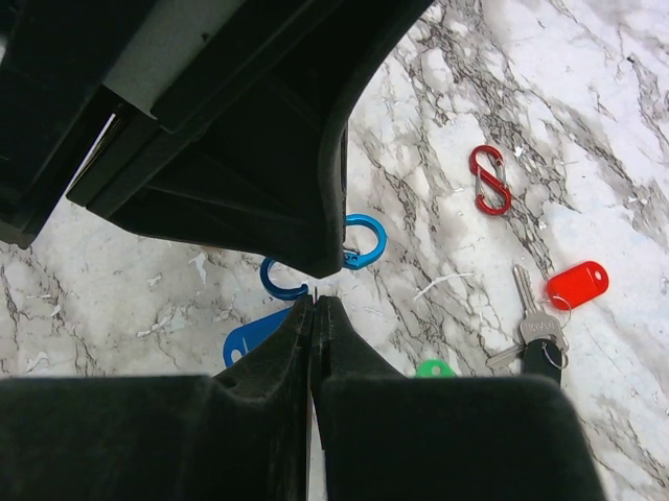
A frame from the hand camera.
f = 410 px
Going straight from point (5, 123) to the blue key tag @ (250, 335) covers 0.115 m.
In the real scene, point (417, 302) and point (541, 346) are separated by 0.075 m, point to point.
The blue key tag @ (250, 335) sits 0.164 m from the camera.
